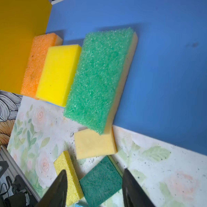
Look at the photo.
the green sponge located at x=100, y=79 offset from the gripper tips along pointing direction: 7.7 cm.
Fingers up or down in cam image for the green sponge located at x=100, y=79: Up.
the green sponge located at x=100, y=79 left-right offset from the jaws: 0.9 cm right.
